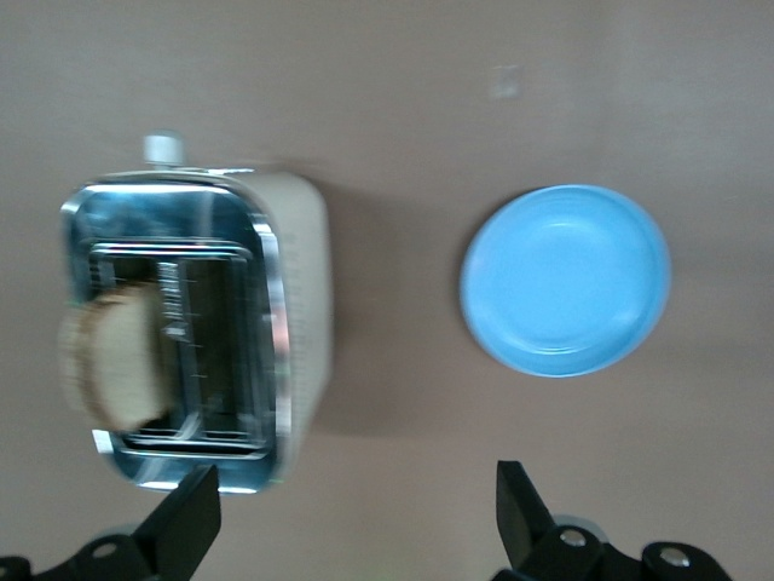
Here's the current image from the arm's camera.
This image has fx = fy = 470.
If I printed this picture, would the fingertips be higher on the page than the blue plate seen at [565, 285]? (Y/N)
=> N.
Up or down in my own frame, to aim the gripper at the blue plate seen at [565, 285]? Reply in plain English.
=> To aim directly at the blue plate seen at [565, 285], the end effector must shift, in its own frame, up.
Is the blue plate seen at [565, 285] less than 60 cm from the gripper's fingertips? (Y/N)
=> Y.
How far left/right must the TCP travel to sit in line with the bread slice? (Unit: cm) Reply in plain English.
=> The lateral move that lines the hand up with the bread slice is 17.4 cm to the left.
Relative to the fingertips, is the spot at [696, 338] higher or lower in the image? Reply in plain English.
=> The spot at [696, 338] is higher in the image.
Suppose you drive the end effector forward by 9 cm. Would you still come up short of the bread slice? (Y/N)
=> Y.
